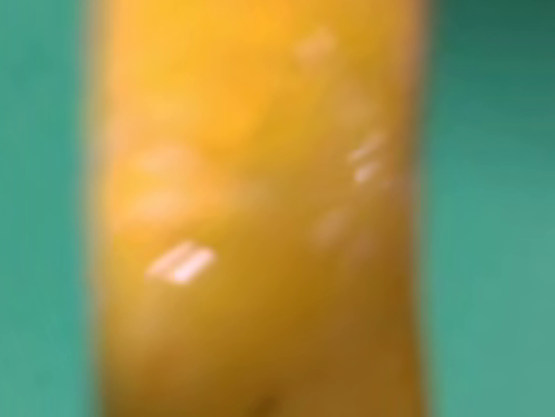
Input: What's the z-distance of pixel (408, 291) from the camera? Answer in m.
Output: Somewhere near 0.307 m.
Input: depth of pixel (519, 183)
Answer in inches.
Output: Roughly 12.1 in.
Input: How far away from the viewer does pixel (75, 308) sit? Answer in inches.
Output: It's about 12.2 in away.
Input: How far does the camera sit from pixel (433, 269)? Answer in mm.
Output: Roughly 309 mm from the viewpoint.
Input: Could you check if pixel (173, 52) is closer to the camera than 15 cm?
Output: no
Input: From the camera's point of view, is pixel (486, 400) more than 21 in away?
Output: no
